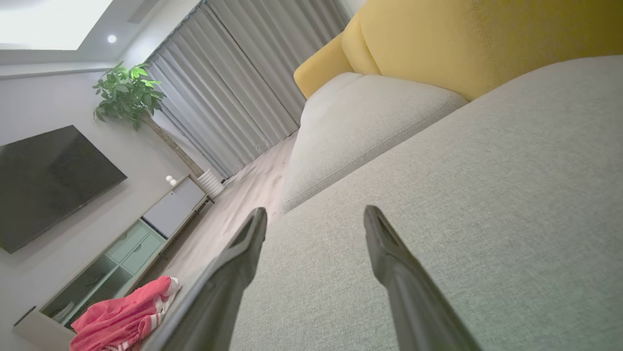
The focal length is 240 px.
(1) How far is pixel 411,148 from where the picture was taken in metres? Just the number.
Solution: 0.4
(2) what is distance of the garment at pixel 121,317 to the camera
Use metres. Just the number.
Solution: 0.4
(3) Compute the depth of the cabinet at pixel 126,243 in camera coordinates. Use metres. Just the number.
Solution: 2.0
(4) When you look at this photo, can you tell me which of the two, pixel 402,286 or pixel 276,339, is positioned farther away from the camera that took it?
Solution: pixel 276,339
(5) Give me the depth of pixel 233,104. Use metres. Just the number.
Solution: 3.6
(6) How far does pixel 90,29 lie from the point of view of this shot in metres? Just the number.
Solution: 2.5
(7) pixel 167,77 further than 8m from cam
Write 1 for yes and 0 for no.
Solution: 0
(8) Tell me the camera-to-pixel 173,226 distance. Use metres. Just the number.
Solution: 2.4
